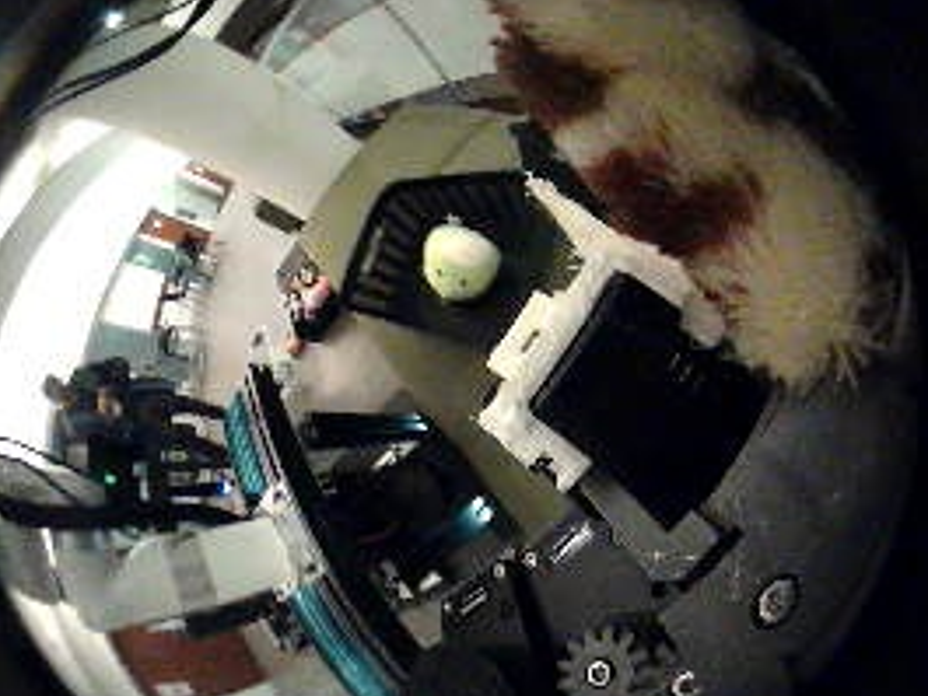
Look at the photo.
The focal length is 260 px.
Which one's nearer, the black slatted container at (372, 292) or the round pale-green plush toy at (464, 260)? I'd say the round pale-green plush toy.
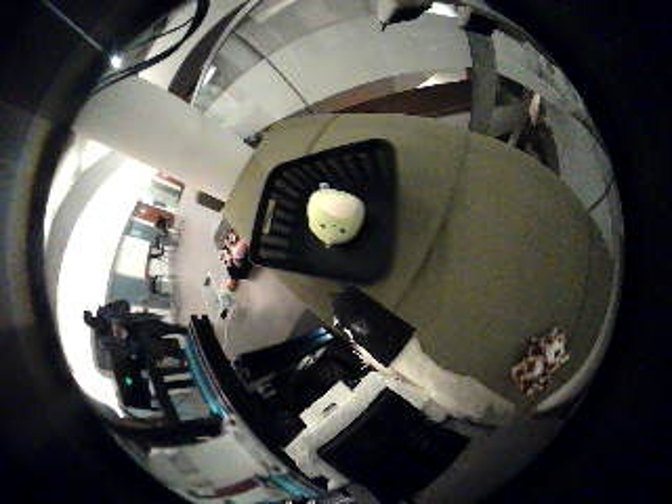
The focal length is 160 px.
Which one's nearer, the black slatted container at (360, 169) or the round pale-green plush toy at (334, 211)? I'd say the round pale-green plush toy.
